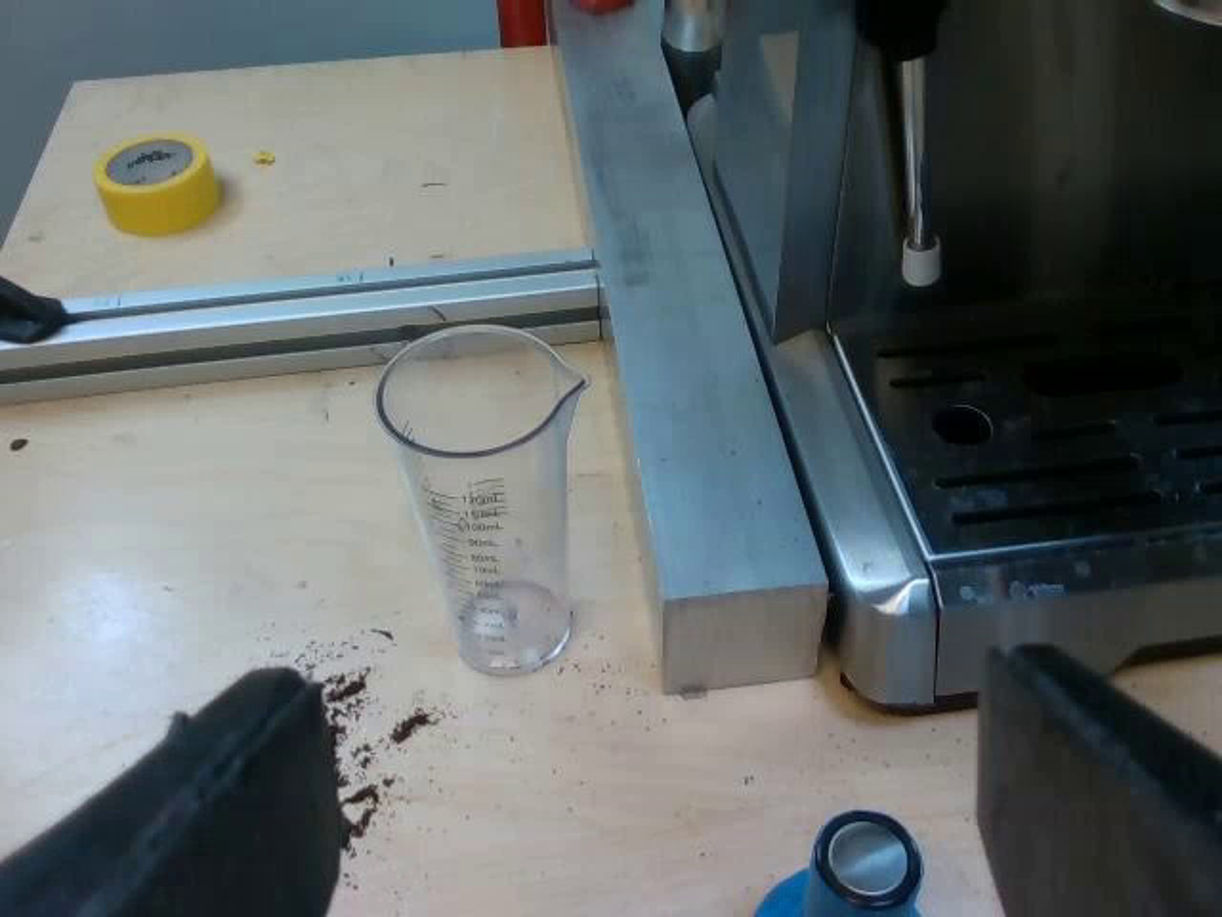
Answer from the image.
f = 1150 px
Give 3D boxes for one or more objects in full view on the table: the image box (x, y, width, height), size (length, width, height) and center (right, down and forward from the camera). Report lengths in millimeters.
clear plastic measuring cup: [376, 325, 212, 349], [54, 48, 114], [-35, 20, 366] mm

